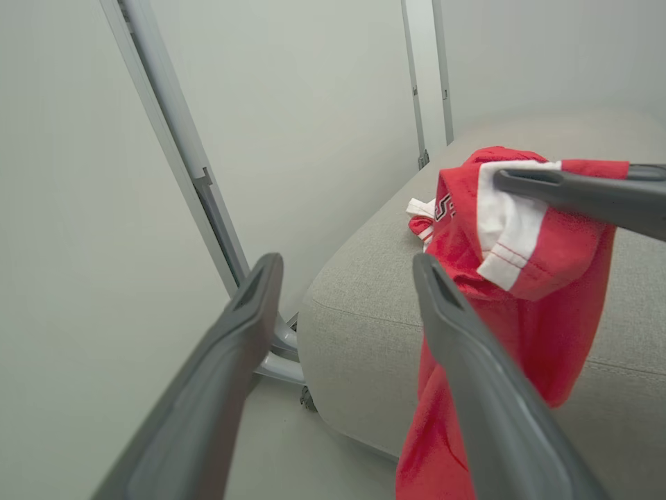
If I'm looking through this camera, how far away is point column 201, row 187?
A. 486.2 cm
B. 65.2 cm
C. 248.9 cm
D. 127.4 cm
B
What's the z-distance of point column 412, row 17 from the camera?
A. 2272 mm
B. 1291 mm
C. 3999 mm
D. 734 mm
B
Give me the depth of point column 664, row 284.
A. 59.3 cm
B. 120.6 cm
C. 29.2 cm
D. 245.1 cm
C
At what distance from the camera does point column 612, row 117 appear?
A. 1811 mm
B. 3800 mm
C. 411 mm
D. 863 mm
D
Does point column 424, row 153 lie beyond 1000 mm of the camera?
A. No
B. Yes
B
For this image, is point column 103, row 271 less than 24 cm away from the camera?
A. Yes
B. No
B
